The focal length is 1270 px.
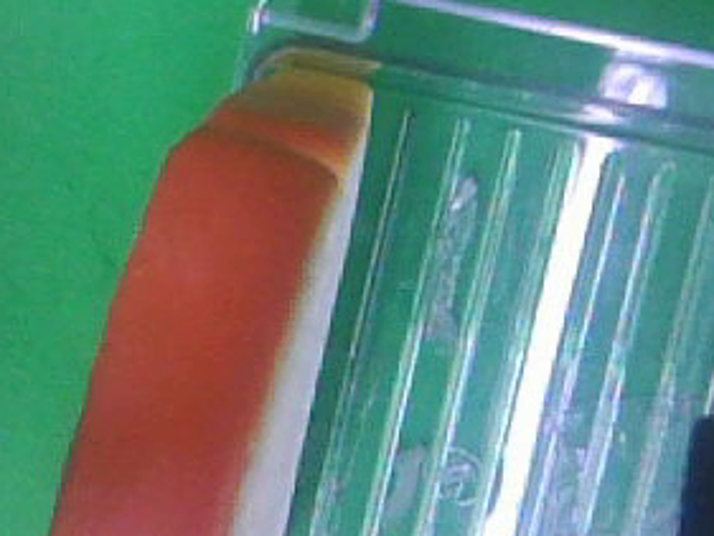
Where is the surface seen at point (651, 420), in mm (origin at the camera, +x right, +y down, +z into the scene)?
(63, 33, 291)

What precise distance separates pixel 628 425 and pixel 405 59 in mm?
104

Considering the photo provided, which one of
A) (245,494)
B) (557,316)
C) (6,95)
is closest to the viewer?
(245,494)

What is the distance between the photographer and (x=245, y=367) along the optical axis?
0.143 meters

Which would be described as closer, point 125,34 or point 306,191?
point 306,191

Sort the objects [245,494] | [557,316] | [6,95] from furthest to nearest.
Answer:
[557,316], [6,95], [245,494]

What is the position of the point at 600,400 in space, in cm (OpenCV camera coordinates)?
(5.2, 2.8, 28.9)

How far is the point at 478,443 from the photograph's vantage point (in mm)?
288

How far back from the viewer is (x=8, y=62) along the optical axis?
26.3 cm

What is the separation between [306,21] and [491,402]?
10.0cm

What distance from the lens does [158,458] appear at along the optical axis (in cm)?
14.1

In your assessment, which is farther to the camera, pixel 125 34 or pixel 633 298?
pixel 633 298

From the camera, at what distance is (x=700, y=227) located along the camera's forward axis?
0.285 meters

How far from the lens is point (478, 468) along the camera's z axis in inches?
11.38

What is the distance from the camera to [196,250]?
0.474 feet

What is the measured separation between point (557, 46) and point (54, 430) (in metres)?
0.134

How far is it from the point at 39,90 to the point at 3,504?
3.64 inches

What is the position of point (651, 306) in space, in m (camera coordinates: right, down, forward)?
(0.063, 0.008, 0.287)

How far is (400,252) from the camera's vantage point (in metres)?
0.279

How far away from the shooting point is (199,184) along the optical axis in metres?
0.148

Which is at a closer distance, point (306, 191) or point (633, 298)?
point (306, 191)

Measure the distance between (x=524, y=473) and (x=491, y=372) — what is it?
0.079 ft
